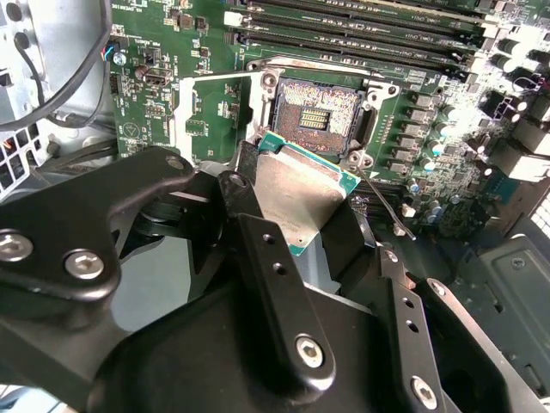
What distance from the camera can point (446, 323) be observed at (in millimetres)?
102

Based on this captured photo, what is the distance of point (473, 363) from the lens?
0.092 meters

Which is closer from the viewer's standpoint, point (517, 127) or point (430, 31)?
point (430, 31)

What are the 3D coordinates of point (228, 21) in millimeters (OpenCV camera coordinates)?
(-26, -104, 191)

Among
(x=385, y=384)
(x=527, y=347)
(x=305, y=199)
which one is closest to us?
(x=385, y=384)

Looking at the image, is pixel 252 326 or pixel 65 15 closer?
pixel 252 326

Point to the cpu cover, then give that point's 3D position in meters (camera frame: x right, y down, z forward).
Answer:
(182,113), at (-0.065, -0.065, 0.242)

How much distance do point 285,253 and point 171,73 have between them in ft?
0.609

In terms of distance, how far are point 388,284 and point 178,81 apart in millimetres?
195

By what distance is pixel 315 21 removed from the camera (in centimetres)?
20.4

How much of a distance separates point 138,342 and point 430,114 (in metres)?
0.239

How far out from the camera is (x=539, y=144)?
22.0 centimetres

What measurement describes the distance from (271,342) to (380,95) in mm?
205

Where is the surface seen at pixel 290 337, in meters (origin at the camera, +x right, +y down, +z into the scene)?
(0.003, 0.025, 0.064)

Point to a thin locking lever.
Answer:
(394, 218)

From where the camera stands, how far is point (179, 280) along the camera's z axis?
8.87 inches

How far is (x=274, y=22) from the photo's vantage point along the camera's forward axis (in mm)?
204

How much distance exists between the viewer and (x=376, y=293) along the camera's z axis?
0.101m

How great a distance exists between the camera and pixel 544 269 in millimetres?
217
